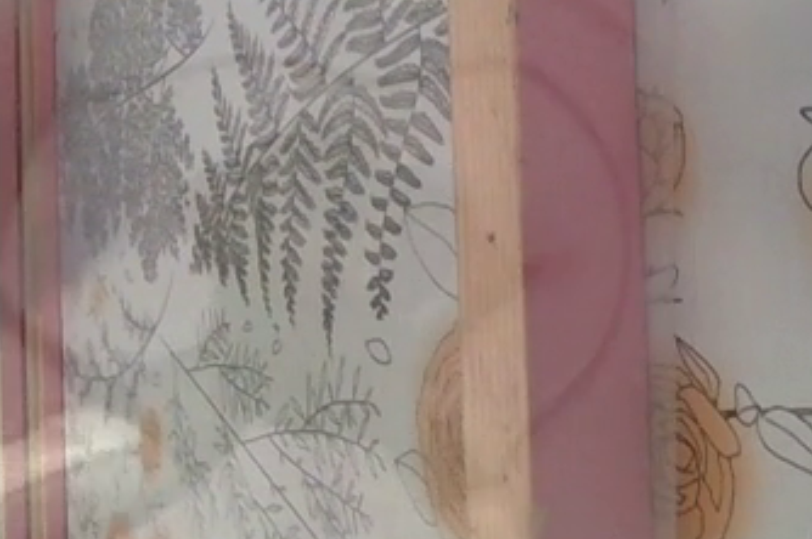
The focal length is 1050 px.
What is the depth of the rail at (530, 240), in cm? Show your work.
Actual size ≈ 2.4 cm
Endpoints: (460, 244), (642, 236)
Size in the image = √((642 − 460)² + (244 − 236)²) = 182 px
Depth = focal length × actual size / size in the image = 1050 × 2.4 / 182 = 13.8 cm
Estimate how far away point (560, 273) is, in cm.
13.2
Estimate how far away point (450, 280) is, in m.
0.18
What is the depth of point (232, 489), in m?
0.26
